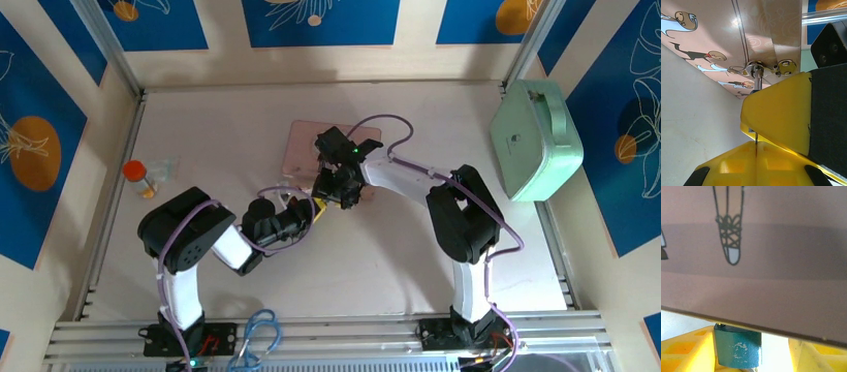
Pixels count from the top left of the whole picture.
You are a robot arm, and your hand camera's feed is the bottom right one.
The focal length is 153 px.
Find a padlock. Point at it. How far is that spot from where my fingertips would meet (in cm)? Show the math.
Where the fingertips would meet: pixel (754, 333), depth ≈ 9.4 cm
Padlock: pixel (737, 350), depth ≈ 8.0 cm
Ahead = object depth − fingertip depth = 8.0 − 9.4 = -1.4 cm
Right of the fingertips ≈ -0.9 cm
Down from the fingertips ≈ 0.4 cm
Total distance = √(ahead² + right² + down²) = √((-1.4)² + (-0.9)² + 0.4²) = 1.7 cm
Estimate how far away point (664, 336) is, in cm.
22.1
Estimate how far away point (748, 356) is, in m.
0.081
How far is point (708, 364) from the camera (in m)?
0.074
